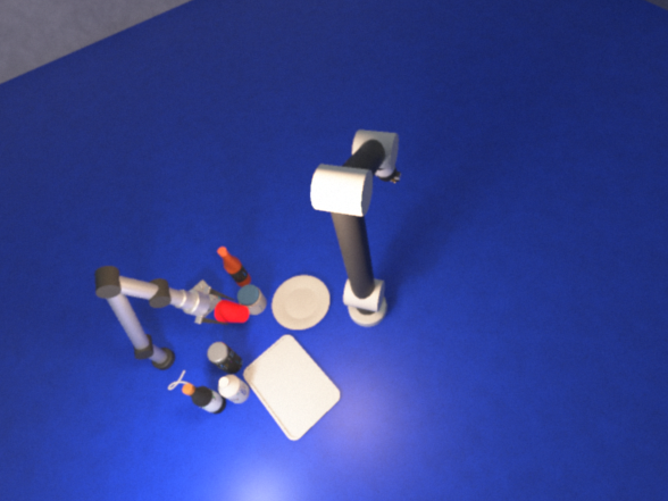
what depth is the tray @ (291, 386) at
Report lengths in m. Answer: 1.41 m
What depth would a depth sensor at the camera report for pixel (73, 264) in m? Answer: 1.84 m
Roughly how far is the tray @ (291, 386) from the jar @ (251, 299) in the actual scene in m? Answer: 0.33 m
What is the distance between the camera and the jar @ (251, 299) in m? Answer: 1.50 m
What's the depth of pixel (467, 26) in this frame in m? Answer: 2.29 m
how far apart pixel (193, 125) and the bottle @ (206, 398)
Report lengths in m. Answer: 1.50 m
